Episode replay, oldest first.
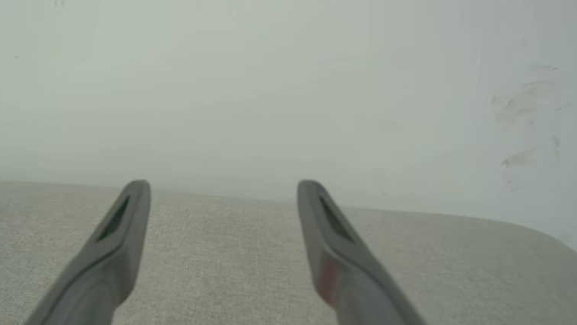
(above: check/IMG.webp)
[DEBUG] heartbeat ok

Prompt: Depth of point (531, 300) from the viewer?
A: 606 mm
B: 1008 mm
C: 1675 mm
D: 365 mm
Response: D: 365 mm

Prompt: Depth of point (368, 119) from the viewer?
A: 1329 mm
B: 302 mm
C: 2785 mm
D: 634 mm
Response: D: 634 mm

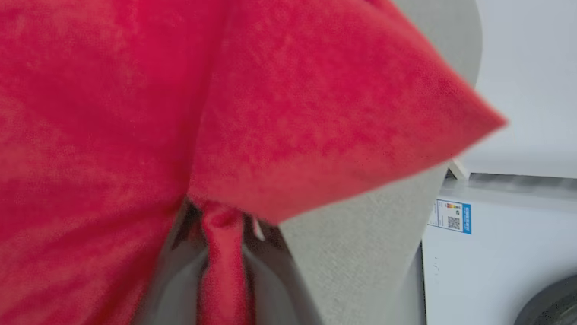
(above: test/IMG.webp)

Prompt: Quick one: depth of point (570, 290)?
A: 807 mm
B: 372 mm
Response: A: 807 mm

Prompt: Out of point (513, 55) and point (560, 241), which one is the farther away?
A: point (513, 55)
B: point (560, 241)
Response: B: point (560, 241)

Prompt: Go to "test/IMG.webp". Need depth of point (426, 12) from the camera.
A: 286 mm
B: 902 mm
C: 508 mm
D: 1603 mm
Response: A: 286 mm

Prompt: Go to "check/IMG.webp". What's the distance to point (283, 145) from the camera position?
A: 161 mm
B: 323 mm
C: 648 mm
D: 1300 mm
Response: C: 648 mm

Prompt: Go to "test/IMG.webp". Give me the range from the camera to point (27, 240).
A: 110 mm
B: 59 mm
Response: A: 110 mm

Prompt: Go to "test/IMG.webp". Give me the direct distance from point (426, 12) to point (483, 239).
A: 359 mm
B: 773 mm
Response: B: 773 mm

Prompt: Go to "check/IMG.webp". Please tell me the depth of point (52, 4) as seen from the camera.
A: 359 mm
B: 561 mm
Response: B: 561 mm

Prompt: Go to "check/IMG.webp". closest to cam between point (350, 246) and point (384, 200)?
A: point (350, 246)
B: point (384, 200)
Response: A: point (350, 246)

